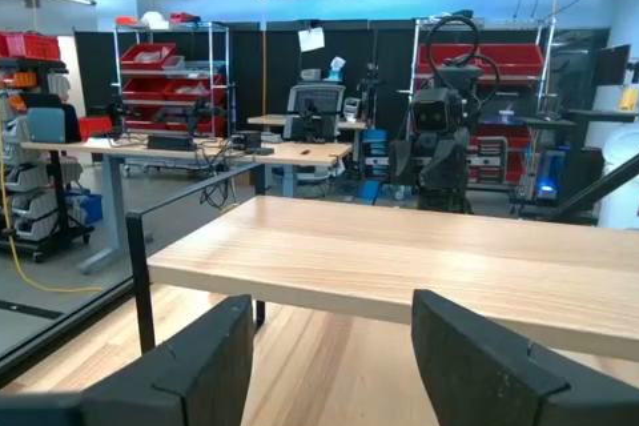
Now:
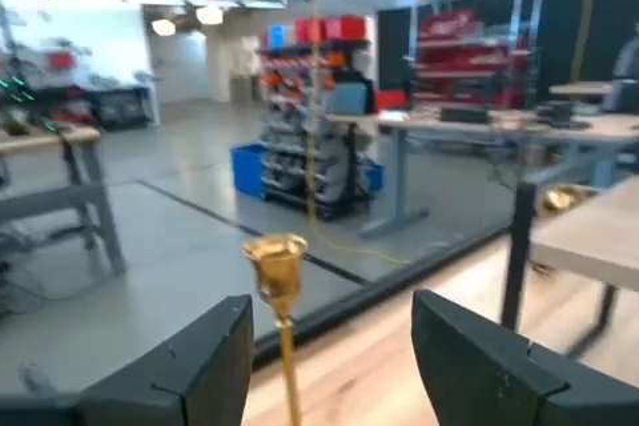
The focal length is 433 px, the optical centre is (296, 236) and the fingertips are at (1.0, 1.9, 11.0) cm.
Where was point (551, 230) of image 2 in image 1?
[169, 249]
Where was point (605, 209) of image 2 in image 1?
[222, 226]
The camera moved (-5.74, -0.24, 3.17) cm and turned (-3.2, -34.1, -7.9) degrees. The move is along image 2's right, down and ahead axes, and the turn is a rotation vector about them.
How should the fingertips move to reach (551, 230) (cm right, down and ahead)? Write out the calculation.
Same point in image 1: (169, 249)
Lens distortion: small
With the camera's turn undone = (169, 249) rotated by (3.2, 34.1, 7.9) degrees = (435, 225)
Disparity in x = 435 - 551 = -116 px
Pixels from centre = 435 - 296 = 139 px
Depth = (focal length * move right - pixels from centre * move ahead) / disparity = (433 * (-5.74) - 139 * 3.17) / (-116) = (-2485.42 - 440.63) / (-116) = -2926.05 / (-116) = 25.2 cm
Right of the camera ~ 15.0 cm
Down from the camera ~ -0.3 cm
From the fingertips = (right, down, depth) - fingertips = (15.0, -0.3, 25.2) - (1.0, 1.9, 11.0) = (14.0, -2.2, 14.2) cm
If I closed now, would that point be between the fingertips? no
